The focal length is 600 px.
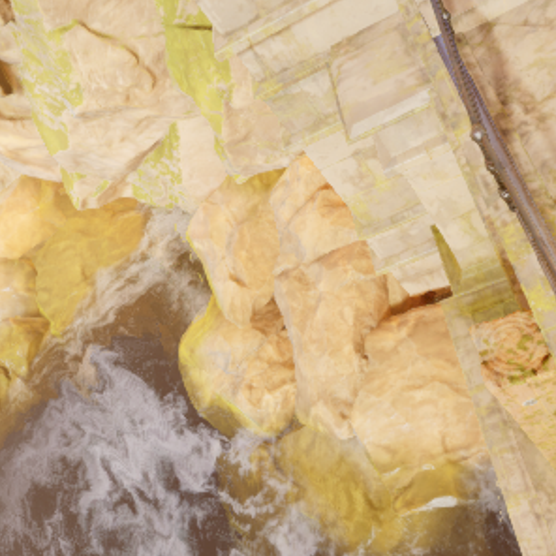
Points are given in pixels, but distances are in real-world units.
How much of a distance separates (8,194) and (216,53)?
16065mm

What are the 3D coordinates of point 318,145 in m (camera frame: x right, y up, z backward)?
(0.66, 2.16, -9.40)

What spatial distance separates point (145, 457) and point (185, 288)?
490 cm

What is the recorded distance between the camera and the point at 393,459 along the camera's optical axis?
12086 millimetres

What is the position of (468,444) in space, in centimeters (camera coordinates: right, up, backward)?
(360, -303, -1167)

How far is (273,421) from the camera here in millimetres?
14013

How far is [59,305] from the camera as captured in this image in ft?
64.9

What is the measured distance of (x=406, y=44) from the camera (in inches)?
284

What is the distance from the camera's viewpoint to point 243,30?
7567 mm

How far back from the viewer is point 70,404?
19282 millimetres

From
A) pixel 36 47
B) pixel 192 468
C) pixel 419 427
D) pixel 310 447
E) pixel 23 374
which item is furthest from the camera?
pixel 23 374

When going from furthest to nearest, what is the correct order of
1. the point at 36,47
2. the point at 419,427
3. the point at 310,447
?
1. the point at 36,47
2. the point at 310,447
3. the point at 419,427

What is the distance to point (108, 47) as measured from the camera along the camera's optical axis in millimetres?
13966

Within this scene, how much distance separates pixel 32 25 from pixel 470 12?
12.0 m

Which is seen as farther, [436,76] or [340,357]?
[340,357]

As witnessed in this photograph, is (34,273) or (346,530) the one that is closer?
(346,530)

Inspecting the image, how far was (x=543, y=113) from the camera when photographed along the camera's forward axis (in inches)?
187

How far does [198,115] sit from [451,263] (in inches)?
335

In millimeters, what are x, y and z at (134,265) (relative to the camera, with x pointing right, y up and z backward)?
(-4506, 511, -19410)

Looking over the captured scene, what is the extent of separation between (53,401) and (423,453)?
1227 centimetres

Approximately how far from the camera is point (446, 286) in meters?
13.2

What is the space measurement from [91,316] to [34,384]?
2578mm

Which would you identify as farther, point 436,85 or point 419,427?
point 419,427
